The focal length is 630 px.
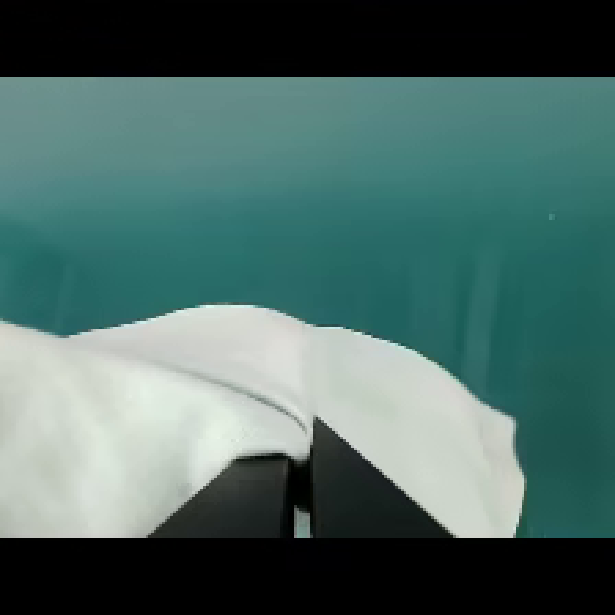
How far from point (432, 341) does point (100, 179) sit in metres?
0.374

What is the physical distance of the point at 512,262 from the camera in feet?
1.669

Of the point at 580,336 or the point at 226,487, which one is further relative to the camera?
the point at 580,336

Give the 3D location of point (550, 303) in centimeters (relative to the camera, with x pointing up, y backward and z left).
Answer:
(3.0, -49.0, -22.0)

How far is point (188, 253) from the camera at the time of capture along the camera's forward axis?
0.592 m

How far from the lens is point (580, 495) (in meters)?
0.448

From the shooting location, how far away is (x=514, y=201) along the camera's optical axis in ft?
1.713

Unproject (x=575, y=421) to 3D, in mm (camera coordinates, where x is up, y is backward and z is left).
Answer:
(-58, -460, -225)

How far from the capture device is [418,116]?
57.4 centimetres

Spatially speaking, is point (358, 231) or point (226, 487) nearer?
point (226, 487)

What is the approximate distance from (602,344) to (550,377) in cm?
4.4

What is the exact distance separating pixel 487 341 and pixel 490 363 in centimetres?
1.8

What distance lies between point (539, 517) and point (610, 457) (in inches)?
2.58

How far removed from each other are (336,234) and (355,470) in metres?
0.451

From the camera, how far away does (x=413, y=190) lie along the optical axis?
0.554 meters

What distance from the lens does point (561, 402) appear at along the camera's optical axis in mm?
467

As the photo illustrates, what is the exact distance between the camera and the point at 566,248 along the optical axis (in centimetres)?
49.8

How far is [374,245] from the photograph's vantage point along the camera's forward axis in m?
0.549

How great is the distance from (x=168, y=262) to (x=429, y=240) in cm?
23.9

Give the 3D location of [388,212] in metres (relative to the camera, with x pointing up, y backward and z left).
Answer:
(0.113, -0.554, -0.107)
